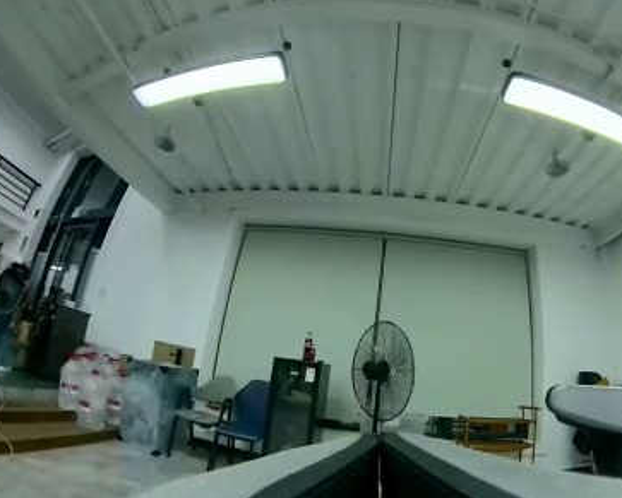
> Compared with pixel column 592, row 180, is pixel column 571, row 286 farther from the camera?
Yep.
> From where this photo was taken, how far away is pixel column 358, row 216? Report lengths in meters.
2.89 meters.
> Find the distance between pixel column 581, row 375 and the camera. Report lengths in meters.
1.49 meters.
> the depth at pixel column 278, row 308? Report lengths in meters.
2.87 meters.
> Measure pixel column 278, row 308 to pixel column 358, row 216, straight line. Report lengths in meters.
1.36 meters.
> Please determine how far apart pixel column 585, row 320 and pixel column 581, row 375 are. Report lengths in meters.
0.66 meters.
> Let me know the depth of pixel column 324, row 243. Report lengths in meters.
3.11 meters.
